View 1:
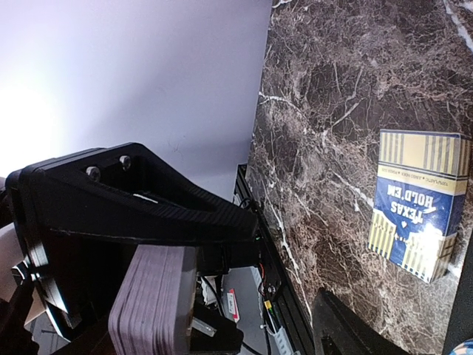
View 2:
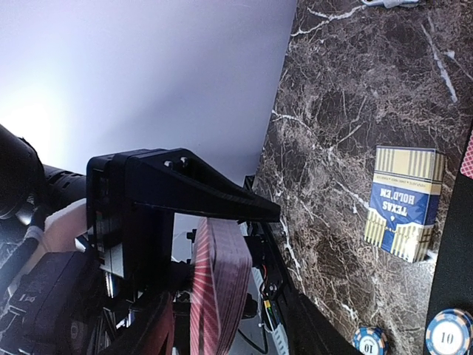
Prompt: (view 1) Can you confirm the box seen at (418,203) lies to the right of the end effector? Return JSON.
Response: {"answer": true}

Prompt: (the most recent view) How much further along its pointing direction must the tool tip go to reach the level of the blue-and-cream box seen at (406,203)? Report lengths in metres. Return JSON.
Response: {"answer_m": 0.083}

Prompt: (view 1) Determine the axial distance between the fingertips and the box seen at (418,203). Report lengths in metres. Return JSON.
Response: {"answer_m": 0.045}

